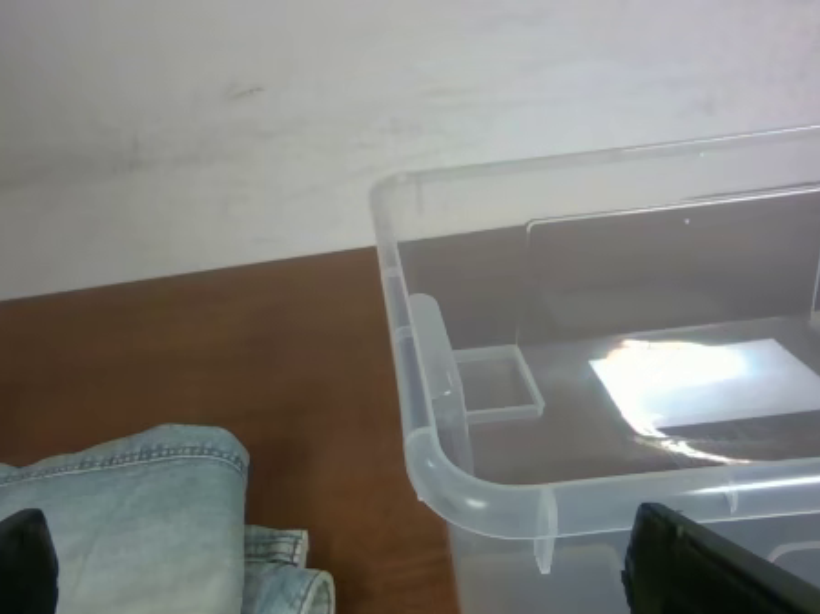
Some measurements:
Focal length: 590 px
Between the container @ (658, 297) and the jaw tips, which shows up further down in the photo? The jaw tips
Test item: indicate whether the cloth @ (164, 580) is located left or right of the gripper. Left
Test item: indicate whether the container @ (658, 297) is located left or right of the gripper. Right
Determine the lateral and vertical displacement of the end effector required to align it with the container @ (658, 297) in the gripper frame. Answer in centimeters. 20.9 centimeters right; 8.2 centimeters down
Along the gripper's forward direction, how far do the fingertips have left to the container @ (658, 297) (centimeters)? 29.3 centimeters
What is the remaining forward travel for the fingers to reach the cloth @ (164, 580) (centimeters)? 10.5 centimeters
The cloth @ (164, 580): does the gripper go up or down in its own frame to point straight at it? Down
